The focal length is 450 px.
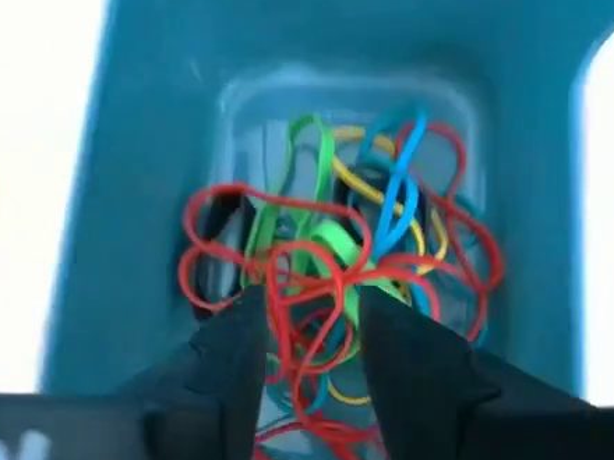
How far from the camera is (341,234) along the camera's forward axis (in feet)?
0.475

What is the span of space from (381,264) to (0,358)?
17.0 centimetres

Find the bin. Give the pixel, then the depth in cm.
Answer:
[130,183], 13.7 cm

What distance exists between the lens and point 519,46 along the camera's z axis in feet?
0.541

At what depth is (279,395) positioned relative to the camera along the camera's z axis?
0.565 ft

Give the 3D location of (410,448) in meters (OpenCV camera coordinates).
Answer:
(0.018, 0.037, 0.079)

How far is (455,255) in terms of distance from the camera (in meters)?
0.177

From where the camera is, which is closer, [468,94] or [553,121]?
[553,121]

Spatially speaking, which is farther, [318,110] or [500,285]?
[318,110]

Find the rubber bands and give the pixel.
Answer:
(346, 275)

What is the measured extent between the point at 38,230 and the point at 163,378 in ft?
0.562

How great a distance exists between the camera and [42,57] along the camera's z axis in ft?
0.692

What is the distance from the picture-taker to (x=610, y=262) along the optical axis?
18.6cm

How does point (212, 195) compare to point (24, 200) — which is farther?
point (24, 200)

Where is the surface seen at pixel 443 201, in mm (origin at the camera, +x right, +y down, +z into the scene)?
(51, -11, 179)

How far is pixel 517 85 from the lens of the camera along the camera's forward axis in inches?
6.83

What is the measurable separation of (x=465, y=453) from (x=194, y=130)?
0.151 m

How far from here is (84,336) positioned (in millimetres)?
118

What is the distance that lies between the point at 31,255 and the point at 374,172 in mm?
156
